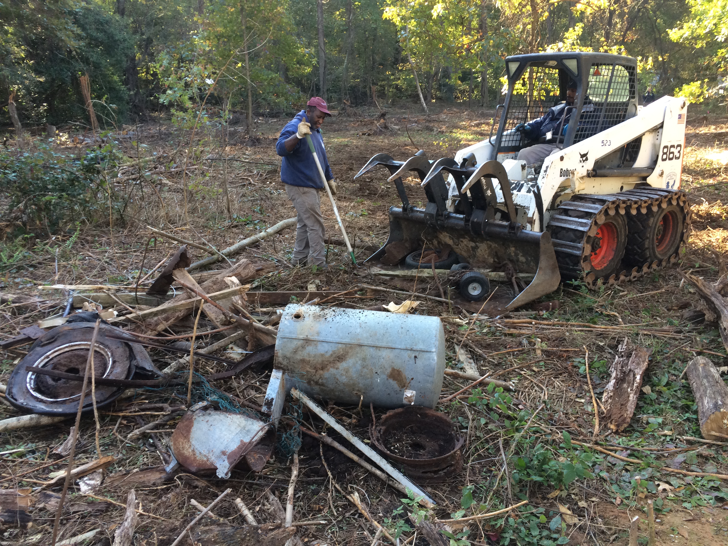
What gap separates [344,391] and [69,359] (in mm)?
1993

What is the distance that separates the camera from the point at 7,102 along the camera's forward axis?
1605cm

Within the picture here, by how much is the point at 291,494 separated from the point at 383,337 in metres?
1.14

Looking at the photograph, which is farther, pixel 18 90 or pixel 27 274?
pixel 18 90

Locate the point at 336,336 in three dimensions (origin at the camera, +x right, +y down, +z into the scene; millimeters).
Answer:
(-190, 432, 3529)

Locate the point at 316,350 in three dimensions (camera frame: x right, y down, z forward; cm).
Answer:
(-33, 53, 351)

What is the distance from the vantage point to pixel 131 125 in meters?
21.0

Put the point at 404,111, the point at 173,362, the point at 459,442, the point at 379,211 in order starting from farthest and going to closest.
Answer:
the point at 404,111 > the point at 379,211 > the point at 173,362 > the point at 459,442

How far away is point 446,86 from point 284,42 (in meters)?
21.8

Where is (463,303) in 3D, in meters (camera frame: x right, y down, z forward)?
(1.04, 0.32, 5.39)

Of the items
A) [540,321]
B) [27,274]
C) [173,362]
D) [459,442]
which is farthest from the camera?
[27,274]

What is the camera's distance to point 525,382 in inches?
164

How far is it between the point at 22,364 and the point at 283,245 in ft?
13.3

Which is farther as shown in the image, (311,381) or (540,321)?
(540,321)

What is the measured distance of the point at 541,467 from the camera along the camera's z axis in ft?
10.3

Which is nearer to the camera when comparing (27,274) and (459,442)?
(459,442)

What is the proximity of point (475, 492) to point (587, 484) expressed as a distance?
0.69m

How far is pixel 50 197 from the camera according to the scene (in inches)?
277

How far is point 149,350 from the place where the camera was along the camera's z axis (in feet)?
14.0

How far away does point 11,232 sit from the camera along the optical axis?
6973 mm

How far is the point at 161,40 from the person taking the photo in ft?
94.2

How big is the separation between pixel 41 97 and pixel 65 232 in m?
16.3

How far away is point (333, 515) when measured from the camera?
286cm
